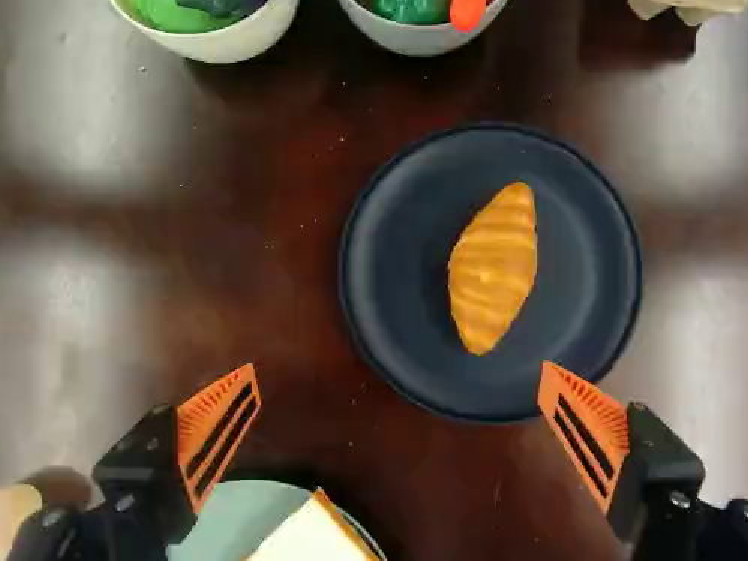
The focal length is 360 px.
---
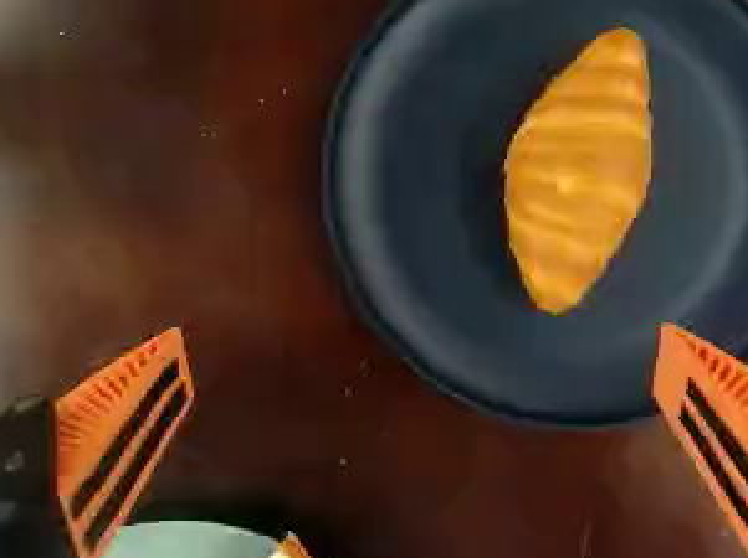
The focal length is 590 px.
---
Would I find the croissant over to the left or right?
Right.
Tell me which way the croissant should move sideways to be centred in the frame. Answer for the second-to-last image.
Left.
